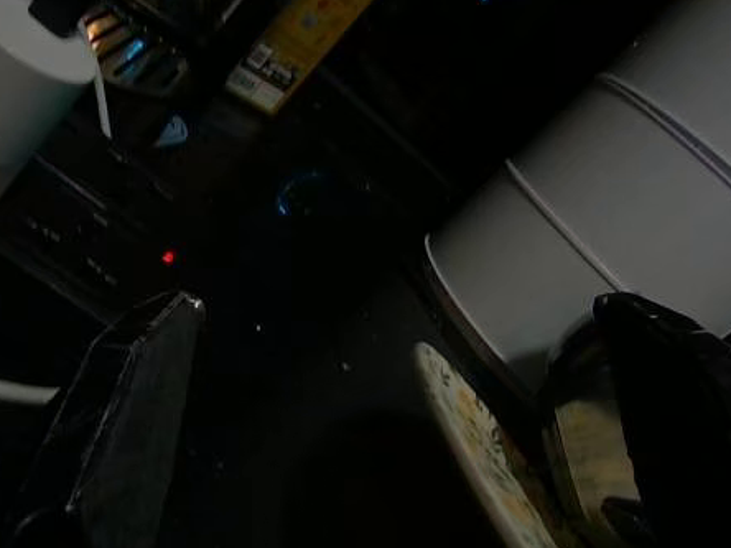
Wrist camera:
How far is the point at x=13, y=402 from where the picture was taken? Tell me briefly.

About 14.7 centimetres from the camera.

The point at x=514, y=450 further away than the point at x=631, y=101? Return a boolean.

False

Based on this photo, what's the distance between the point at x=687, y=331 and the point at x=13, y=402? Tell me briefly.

I'd say 13.6 centimetres.

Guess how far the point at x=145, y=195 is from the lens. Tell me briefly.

The point at x=145, y=195 sits about 26.8 centimetres away.

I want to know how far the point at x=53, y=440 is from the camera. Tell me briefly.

Looks like 7.0 centimetres.

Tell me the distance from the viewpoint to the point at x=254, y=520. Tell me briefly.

Estimated at 19.1 centimetres.

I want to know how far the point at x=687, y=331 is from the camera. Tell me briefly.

The depth is 8.8 centimetres.

